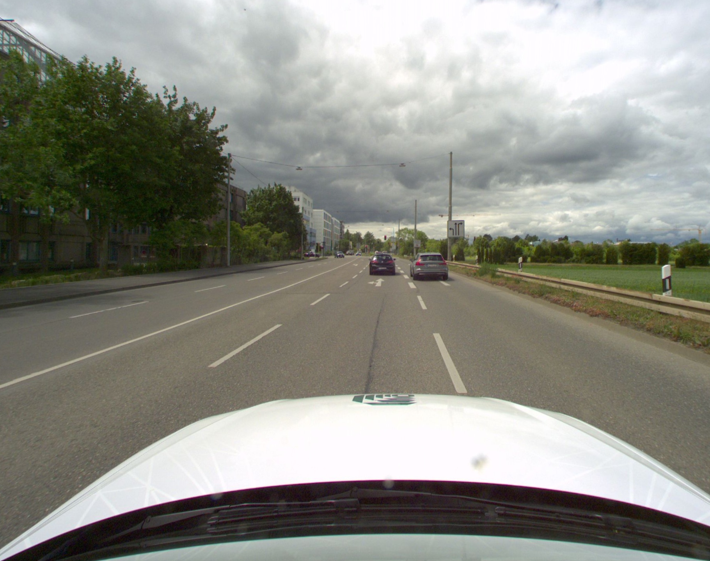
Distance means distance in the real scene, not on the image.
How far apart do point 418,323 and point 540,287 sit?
512 centimetres

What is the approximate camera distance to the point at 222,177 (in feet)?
110

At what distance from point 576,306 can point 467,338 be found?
367 centimetres

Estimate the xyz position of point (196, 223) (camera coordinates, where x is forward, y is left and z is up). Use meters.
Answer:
(31.39, 12.74, 4.67)

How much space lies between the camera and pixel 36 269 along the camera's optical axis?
104ft

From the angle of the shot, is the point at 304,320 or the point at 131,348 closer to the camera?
the point at 131,348

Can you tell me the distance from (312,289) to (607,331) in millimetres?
11155

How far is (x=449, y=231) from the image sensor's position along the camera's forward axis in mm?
32999

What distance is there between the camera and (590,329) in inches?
275

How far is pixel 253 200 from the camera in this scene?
6519cm

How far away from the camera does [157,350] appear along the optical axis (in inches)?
248

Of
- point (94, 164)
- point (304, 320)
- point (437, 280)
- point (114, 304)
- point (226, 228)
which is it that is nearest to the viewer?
point (304, 320)

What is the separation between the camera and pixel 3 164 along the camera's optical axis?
45.1 ft

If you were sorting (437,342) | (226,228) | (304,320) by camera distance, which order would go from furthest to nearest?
(226,228) → (304,320) → (437,342)

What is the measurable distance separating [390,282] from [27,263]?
29645 mm

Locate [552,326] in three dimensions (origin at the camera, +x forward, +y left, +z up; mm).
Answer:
(7362, -3954, -900)

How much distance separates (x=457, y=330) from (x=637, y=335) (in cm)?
299

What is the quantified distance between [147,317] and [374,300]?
6.08 meters

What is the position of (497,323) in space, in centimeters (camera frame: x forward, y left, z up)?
(777, -298, -87)

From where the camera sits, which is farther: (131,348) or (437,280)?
(437,280)

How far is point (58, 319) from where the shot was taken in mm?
9680

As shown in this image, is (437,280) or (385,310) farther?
(437,280)

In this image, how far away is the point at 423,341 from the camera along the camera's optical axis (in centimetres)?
643
